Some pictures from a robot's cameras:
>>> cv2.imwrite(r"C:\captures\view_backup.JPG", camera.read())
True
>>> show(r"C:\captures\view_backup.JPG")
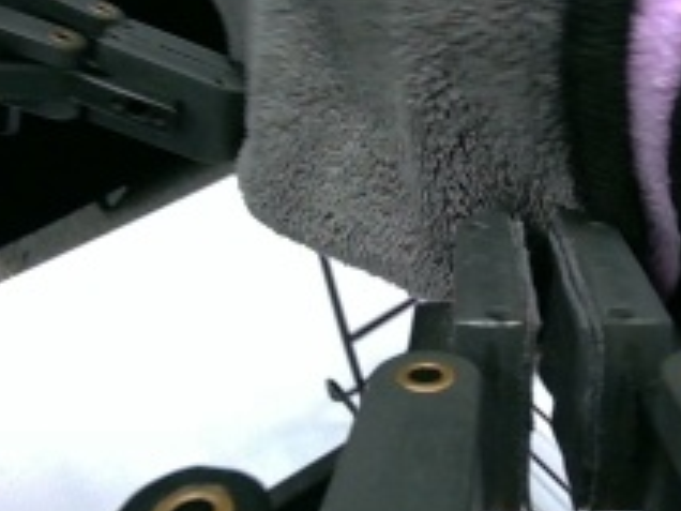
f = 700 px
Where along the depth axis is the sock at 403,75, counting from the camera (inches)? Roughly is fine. Depth: 5in.
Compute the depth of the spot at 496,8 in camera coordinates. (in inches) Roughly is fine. It's about 5in away.
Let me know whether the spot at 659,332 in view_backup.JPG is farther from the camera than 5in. no
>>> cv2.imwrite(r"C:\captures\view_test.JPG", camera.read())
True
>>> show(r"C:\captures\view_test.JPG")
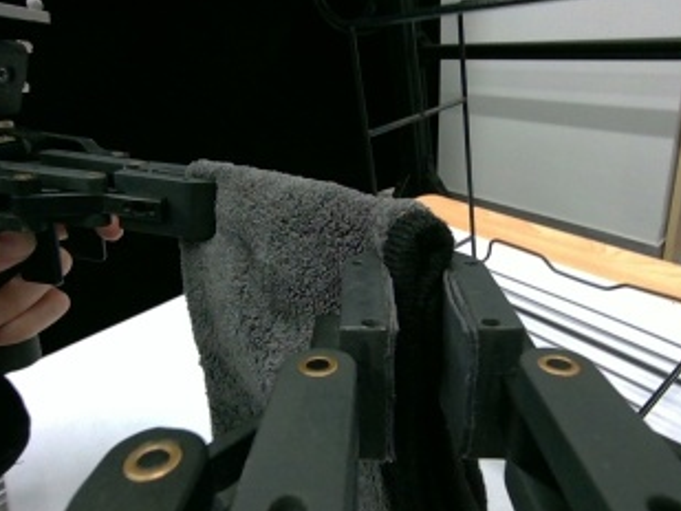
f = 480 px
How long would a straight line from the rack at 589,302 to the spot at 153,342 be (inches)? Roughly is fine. I'd say 17in.
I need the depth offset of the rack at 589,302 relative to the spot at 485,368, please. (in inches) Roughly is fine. by 14in
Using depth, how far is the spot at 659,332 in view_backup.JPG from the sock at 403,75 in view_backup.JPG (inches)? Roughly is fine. My estimate is 3in.
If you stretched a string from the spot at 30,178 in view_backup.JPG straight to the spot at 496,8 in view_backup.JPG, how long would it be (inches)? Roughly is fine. Roughly 58in in a straight line.
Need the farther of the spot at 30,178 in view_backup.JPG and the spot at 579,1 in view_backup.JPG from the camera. The spot at 30,178 in view_backup.JPG is further away.
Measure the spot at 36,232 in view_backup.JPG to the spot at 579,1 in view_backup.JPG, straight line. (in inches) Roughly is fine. About 65in.
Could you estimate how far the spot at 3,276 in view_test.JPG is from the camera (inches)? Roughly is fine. Maybe 8in.
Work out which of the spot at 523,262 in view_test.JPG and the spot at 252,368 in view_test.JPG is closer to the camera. The spot at 252,368 in view_test.JPG is closest.
